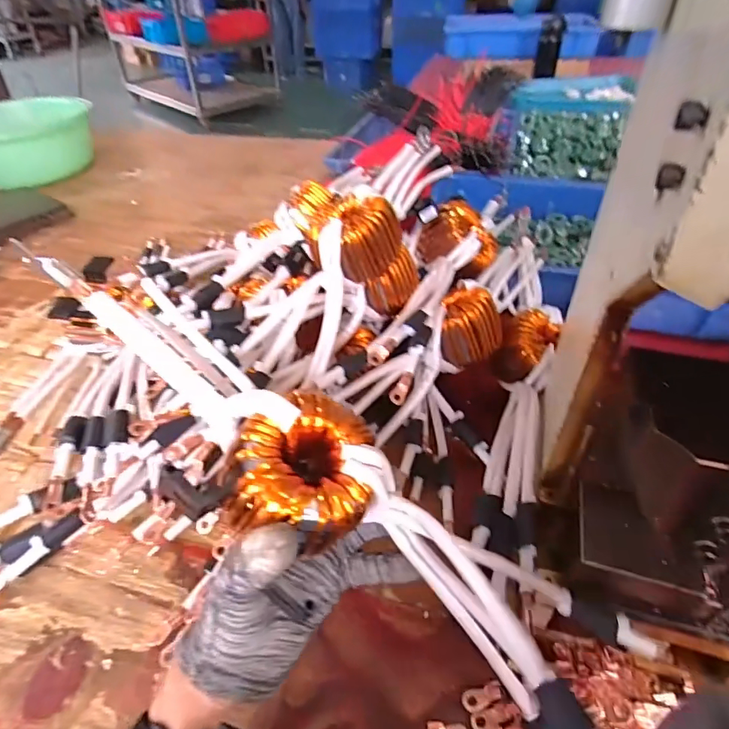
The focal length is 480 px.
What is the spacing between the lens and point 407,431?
452 mm

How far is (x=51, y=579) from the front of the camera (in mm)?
379

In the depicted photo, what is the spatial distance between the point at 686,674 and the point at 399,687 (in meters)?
0.187

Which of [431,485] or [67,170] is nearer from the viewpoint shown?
[431,485]

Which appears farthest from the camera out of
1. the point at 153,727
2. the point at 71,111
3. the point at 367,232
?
the point at 71,111

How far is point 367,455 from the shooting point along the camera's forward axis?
25.6 cm

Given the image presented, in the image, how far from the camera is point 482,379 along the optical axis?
1.636 ft

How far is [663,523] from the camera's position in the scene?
237 mm

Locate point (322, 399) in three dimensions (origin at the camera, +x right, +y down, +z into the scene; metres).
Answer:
(-0.023, 0.020, 0.270)

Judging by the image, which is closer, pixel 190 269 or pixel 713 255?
pixel 713 255

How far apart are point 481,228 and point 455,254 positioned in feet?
0.211

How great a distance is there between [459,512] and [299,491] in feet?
0.692

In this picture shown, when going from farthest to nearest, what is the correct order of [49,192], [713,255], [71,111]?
[71,111], [49,192], [713,255]

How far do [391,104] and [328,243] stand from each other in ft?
2.820

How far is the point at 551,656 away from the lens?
1.060 feet

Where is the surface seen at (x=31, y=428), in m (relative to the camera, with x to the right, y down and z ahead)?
(-0.335, 0.064, 0.484)

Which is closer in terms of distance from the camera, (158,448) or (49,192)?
(158,448)

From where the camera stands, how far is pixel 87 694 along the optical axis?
319mm

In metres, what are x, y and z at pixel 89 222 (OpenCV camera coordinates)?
(-0.489, -0.254, 0.858)

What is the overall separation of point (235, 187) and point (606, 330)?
86.9 cm

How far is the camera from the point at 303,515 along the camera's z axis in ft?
0.759

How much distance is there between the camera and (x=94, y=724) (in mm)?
306

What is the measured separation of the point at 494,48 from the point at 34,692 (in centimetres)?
163.5
